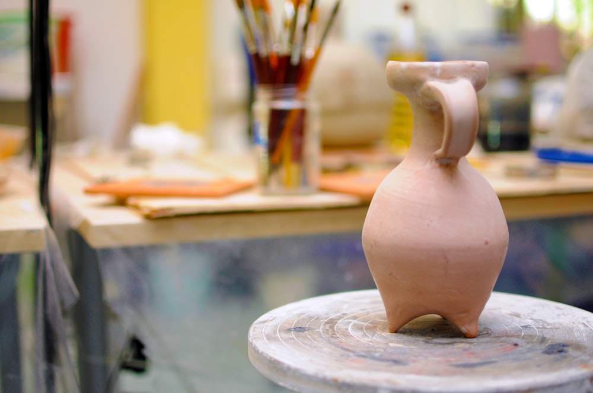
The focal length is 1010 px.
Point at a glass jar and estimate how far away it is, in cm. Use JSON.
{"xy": [286, 140], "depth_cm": 125.7}
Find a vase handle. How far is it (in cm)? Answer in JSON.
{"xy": [455, 117], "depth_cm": 76.6}
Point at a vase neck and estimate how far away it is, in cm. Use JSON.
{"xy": [426, 131], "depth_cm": 83.4}
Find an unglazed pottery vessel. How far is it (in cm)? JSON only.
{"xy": [436, 206], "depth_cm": 80.2}
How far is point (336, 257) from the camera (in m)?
1.22
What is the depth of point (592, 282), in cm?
138.1
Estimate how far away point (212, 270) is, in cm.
115.2
